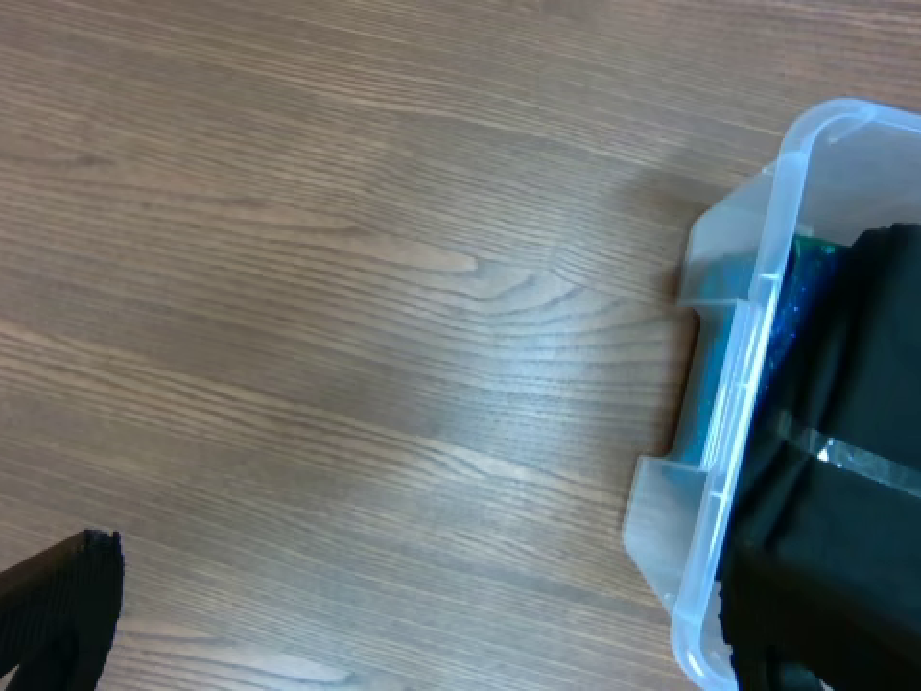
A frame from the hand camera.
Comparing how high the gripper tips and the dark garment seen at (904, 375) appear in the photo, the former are lower.
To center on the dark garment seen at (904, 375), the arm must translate right.
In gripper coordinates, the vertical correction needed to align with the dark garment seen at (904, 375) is 3 inches down.
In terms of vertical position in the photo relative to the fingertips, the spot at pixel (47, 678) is further down.
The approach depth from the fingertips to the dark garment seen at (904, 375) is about 8 inches.
